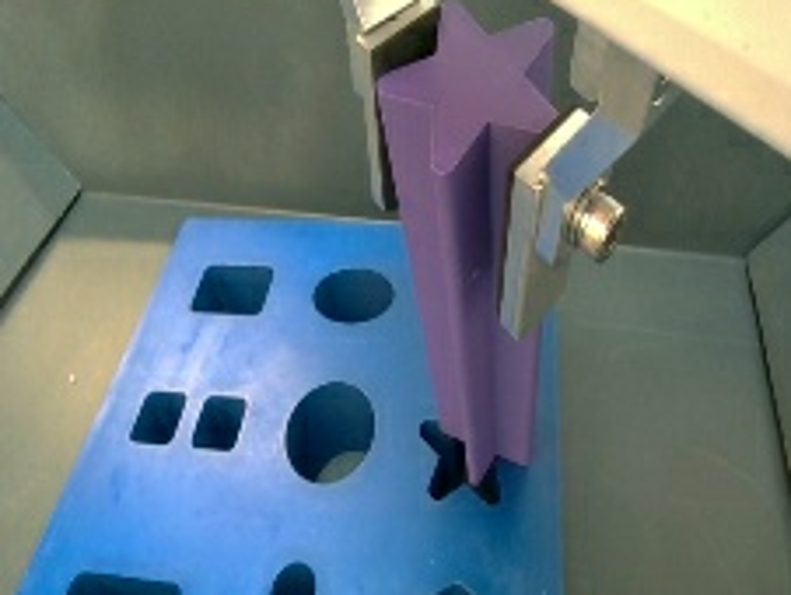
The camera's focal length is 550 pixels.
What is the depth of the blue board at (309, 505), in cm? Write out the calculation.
Physical size ~ 22.6 cm
Opposite edges: (61, 505), (558, 505)
Size in pixels = 558 - 61 = 497 px
Depth = focal length * physical size / size in pixels = 550 * 22.6 / 497 = 25.0 cm
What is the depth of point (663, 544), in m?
0.275
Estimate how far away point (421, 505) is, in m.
0.239
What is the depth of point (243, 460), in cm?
25.6
